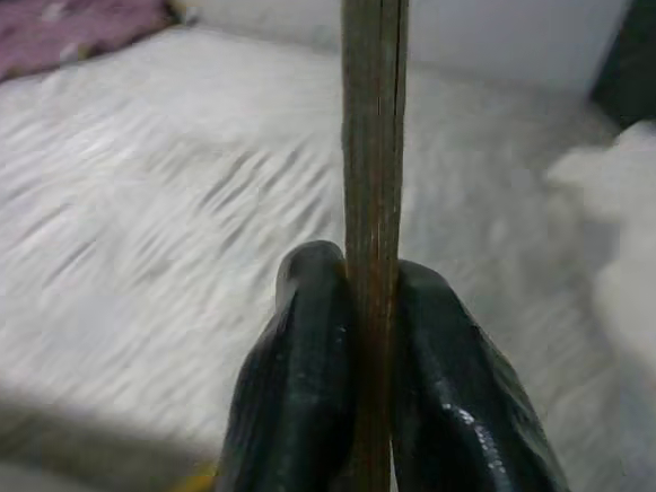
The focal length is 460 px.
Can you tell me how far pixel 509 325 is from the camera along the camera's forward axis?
52.0cm

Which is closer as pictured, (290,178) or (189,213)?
(189,213)

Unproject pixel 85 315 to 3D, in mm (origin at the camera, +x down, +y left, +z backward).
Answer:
(68, 237, -443)

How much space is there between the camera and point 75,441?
0.358 metres

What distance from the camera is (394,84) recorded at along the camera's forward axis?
7.3cm

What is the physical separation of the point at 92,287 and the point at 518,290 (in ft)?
1.641

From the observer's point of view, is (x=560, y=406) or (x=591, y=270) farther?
(x=591, y=270)

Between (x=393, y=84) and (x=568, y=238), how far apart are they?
24.56 inches

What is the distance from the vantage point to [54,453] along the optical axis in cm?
35.6

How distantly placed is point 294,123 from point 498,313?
1.823 feet

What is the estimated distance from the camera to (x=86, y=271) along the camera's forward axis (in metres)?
0.489

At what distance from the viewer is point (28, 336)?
0.416m

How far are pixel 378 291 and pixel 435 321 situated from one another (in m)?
0.013

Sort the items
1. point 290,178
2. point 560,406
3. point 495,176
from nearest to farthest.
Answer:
1. point 560,406
2. point 290,178
3. point 495,176

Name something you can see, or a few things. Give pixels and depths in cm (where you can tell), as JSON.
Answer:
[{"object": "purple cloth", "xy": [59, 17]}, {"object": "book", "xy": [374, 140], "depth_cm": 7.5}]

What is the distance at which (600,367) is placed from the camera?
18.59 inches

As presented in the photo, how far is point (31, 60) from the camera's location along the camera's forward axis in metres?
0.894

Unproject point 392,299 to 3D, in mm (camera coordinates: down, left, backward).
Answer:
(9, -11, -80)
